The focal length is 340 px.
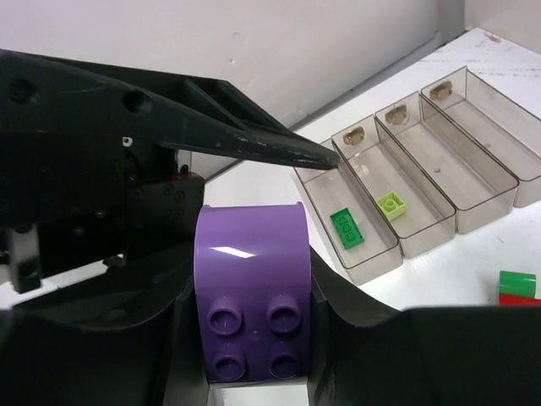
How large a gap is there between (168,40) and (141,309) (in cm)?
61.5

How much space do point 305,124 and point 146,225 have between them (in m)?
0.66

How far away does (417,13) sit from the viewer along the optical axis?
71.9 centimetres

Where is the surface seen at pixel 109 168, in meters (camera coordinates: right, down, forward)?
(-0.071, -0.016, 0.144)

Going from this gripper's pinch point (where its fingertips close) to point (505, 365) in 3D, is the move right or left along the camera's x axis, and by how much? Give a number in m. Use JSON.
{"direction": "right", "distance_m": 0.027}

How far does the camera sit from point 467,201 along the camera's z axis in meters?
0.47

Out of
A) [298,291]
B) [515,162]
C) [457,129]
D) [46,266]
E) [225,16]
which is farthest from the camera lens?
[225,16]

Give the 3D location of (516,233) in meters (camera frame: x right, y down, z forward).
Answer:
(0.310, 0.035, 0.418)

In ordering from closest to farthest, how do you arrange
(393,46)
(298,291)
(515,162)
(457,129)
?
(298,291)
(515,162)
(457,129)
(393,46)

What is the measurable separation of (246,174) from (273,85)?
20.4 centimetres

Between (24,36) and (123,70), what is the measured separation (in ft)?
1.74

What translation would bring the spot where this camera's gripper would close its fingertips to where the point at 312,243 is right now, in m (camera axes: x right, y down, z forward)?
(0.069, 0.041, 0.385)

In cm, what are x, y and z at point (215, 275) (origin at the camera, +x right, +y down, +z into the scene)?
(-1.6, 2.0, 9.4)

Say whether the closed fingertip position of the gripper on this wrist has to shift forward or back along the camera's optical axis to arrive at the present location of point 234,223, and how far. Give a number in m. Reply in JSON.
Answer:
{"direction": "back", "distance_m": 0.047}

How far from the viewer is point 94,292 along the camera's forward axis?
0.435 ft

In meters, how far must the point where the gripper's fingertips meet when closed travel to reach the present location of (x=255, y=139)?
0.05

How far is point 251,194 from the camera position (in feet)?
2.14

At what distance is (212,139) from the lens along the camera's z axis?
0.414 feet

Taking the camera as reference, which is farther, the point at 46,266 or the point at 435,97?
the point at 435,97

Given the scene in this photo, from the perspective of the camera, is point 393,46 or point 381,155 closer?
point 381,155

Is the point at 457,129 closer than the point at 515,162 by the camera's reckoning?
No

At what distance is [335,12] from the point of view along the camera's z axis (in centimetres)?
65.3

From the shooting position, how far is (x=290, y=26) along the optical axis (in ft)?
2.10

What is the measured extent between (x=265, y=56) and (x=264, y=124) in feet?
1.87

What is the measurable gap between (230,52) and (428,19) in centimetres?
46.0

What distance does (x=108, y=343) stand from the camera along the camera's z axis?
0.05 m

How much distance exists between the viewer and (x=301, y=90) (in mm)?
749
